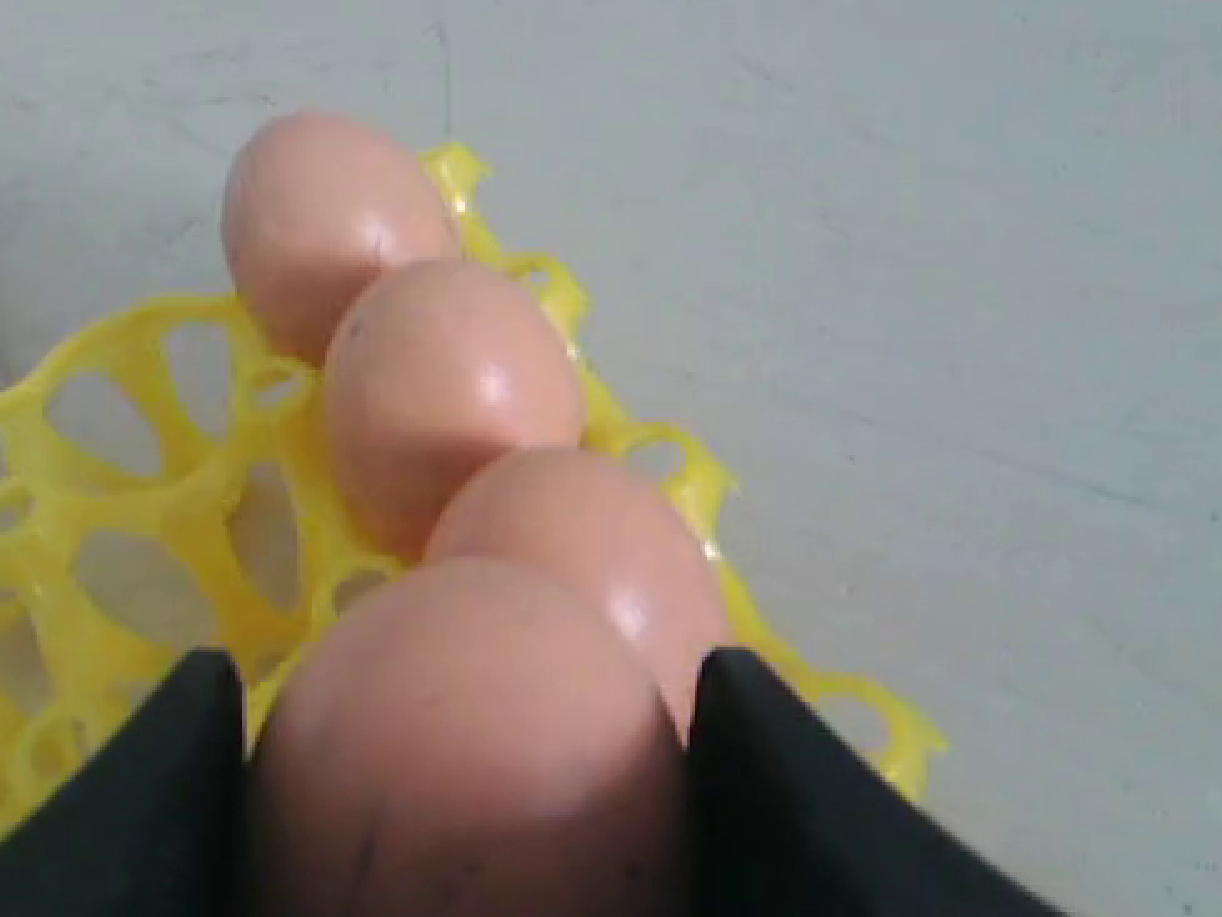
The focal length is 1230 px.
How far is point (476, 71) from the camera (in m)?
0.335
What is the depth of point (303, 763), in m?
0.100
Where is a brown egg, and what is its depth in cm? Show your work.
Location: (466, 888)
Endpoints: (248, 809), (685, 809)
Size in pixels = 685 - 248 = 437 px
Real size ~ 3.6 cm
Depth = focal length * real size / size in pixels = 1230 * 3.6 / 437 = 10.1 cm
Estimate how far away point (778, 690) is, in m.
0.108
